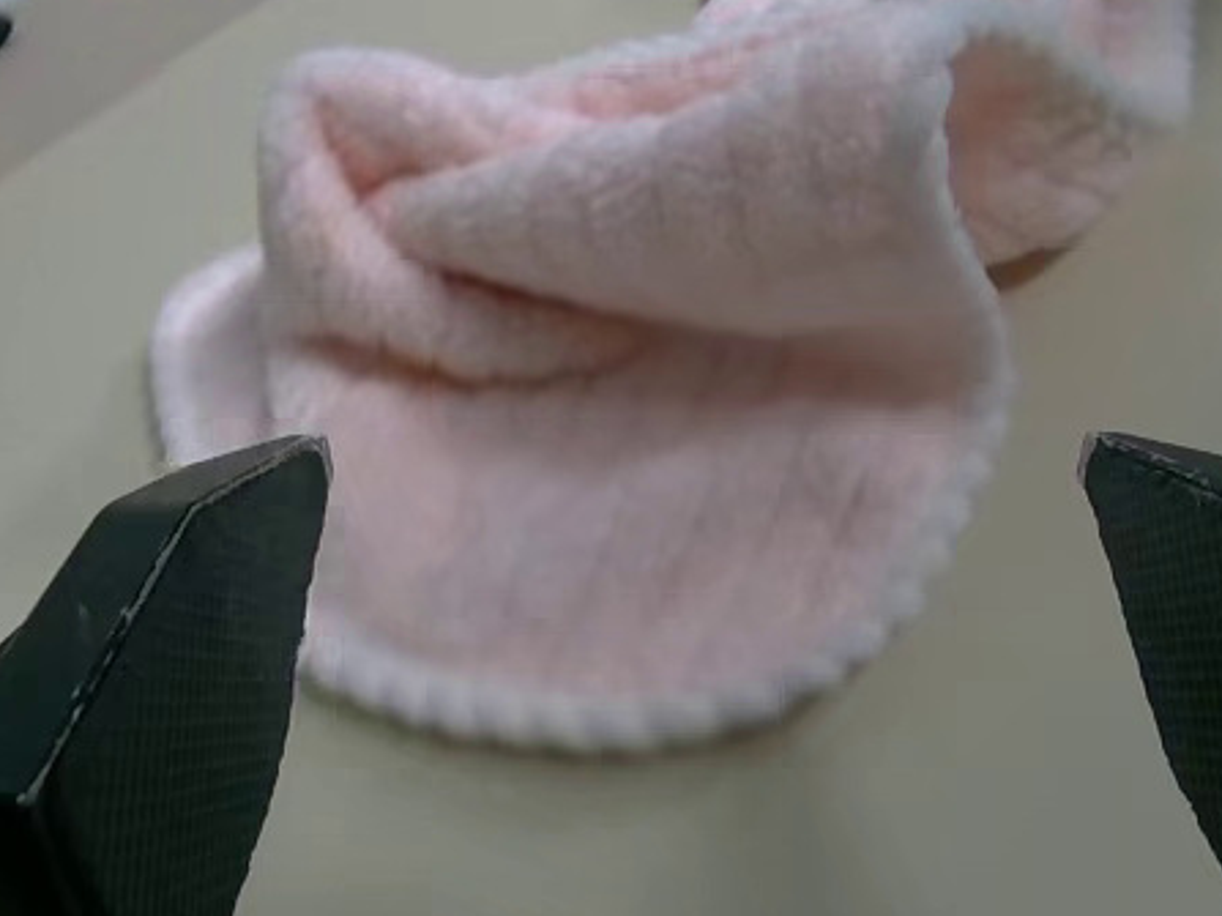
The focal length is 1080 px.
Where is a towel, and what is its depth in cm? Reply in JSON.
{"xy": [662, 348], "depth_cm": 20.7}
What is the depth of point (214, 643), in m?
0.074
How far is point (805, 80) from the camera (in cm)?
14.7
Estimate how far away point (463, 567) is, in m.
0.189
